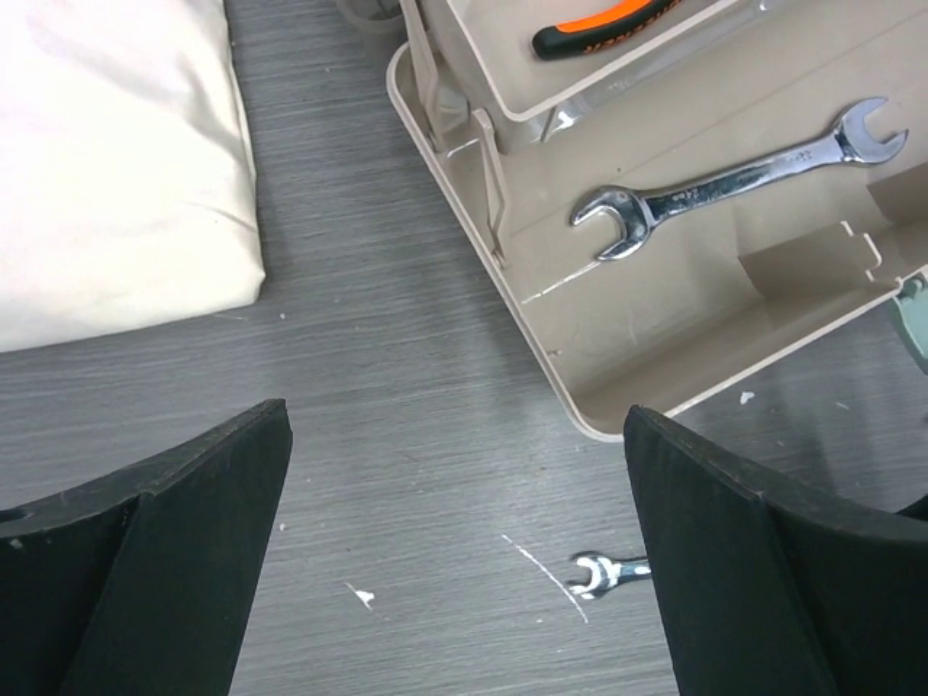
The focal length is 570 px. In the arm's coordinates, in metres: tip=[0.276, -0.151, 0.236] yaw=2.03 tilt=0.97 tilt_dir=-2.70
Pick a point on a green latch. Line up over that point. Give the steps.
Green latch: at (906, 308)
Spot straight below the gripper: (448, 405)
Error right in the picture ≈ 0.224 m
Error up in the picture ≈ 0.052 m
Picture right, in the arm's axes = (cos(yaw), sin(yaw)) = (cos(2.03), sin(2.03)) = (-0.443, 0.896)
Picture up, in the arm's axes = (-sin(yaw), cos(yaw)) = (-0.896, -0.443)
Move = error right * picture right + error up * picture up = 0.224 * (-0.443, 0.896) + 0.052 * (-0.896, -0.443) = (-0.146, 0.178) m
Goal = tip + move = (0.276, -0.151) + (-0.146, 0.178) = (0.130, 0.027) m
Length of the move = sqrt((-0.146)^2 + 0.178^2) = 0.230 m
Lined up before moving (within 0.02 m)? 0.230 >= 0.02, so no
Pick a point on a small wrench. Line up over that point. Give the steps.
Small wrench: at (611, 573)
Spot straight below the gripper: (448, 405)
Error right in the picture ≈ 0.106 m
Error up in the picture ≈ -0.106 m
Picture right, in the arm's axes = (cos(yaw), sin(yaw)) = (cos(2.03), sin(2.03)) = (-0.443, 0.896)
Picture up, in the arm's axes = (-sin(yaw), cos(yaw)) = (-0.896, -0.443)
Move = error right * picture right + error up * picture up = 0.106 * (-0.443, 0.896) + (-0.106) * (-0.896, -0.443) = (0.048, 0.142) m
Goal = tip + move = (0.276, -0.151) + (0.048, 0.142) = (0.324, -0.009) m
Length of the move = sqrt(0.048^2 + 0.142^2) = 0.150 m
Lined up before moving (within 0.02 m)? 0.150 >= 0.02, so no
